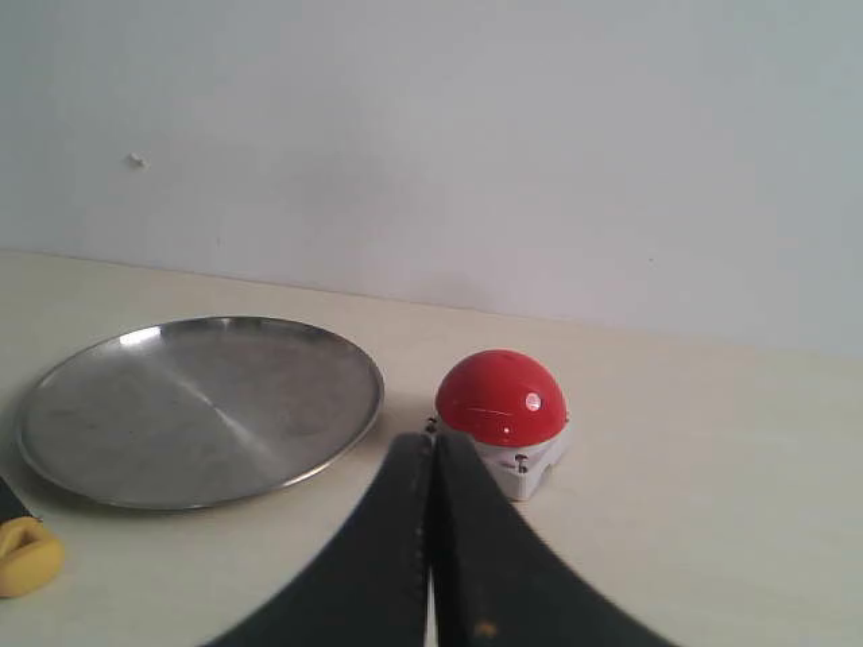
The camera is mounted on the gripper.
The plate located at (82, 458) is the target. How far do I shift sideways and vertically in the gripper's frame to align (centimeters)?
Go 22.6 centimeters to the left and 17.8 centimeters down.
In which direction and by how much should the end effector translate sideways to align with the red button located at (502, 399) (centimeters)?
It's 4.9 centimeters to the right.
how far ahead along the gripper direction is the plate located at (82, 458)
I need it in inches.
10.9 inches or so.
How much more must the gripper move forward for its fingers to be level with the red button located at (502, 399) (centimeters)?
The red button located at (502, 399): 28.1 centimeters.
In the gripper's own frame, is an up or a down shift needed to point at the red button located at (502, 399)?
It's down.
